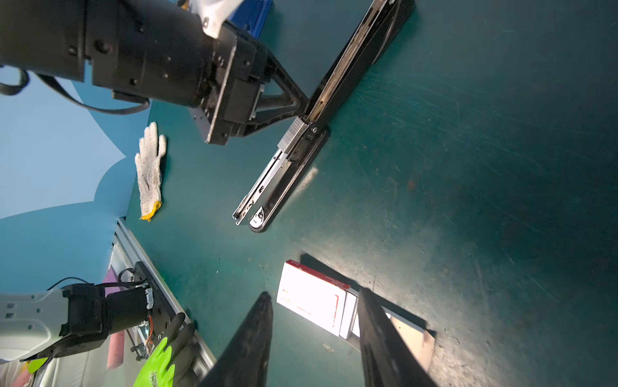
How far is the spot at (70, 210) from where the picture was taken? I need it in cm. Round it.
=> 54 cm
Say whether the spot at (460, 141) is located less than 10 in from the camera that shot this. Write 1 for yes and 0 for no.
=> 1
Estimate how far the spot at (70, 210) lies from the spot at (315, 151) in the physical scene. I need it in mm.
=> 686 mm
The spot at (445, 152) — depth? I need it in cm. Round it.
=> 17 cm
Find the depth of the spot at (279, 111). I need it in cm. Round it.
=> 19 cm
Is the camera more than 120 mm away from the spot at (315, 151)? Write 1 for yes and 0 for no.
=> 1
